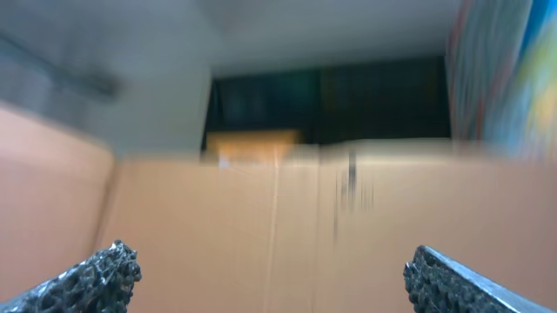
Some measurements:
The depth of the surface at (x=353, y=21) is 2.149m.
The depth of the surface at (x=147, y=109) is 3.211m.
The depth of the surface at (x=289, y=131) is 2.737m.
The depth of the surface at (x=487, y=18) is 1.258m.
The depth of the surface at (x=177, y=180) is 1.075m.
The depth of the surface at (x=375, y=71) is 2.547m.
